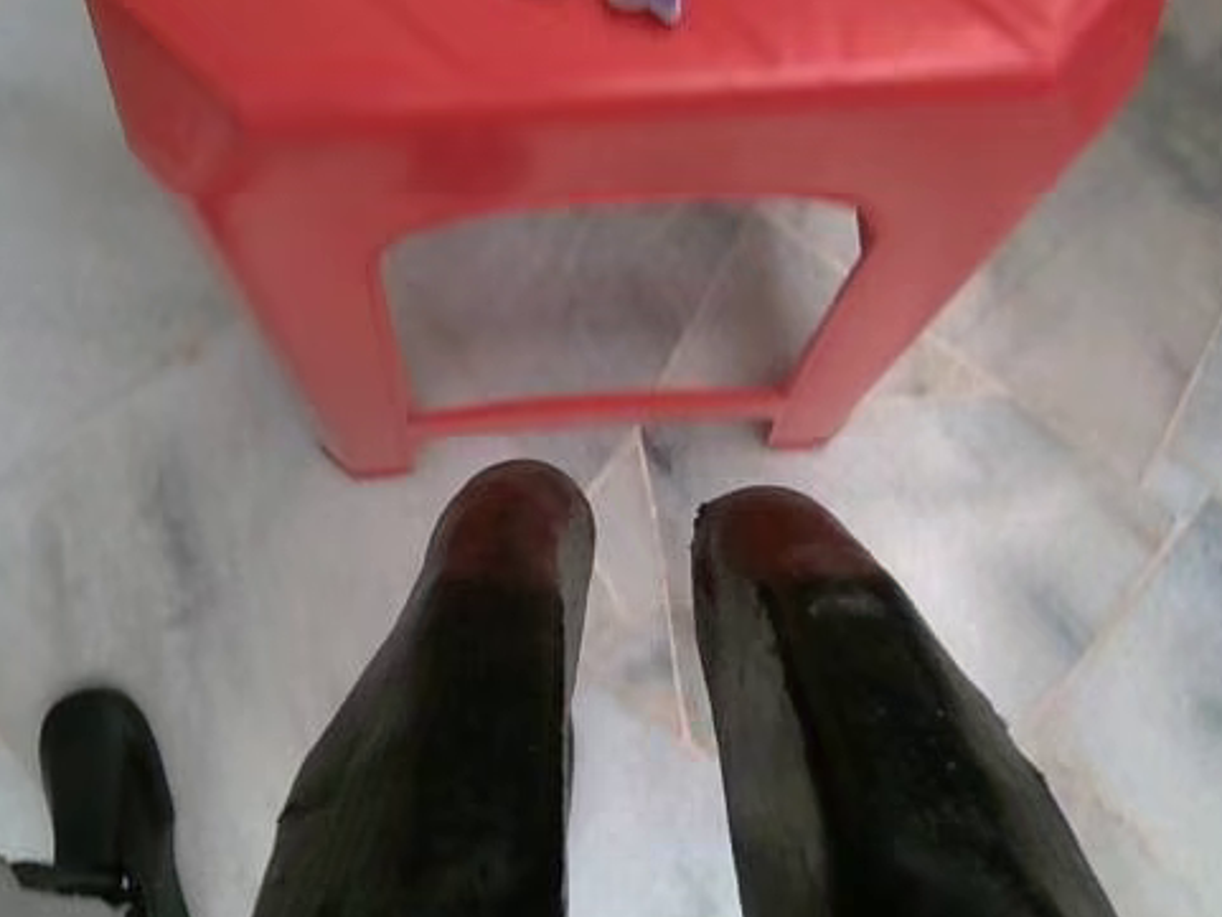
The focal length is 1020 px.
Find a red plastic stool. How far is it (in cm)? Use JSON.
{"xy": [341, 72], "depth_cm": 22.0}
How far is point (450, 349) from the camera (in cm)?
65.6
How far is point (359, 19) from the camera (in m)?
0.221
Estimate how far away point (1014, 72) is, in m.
0.222
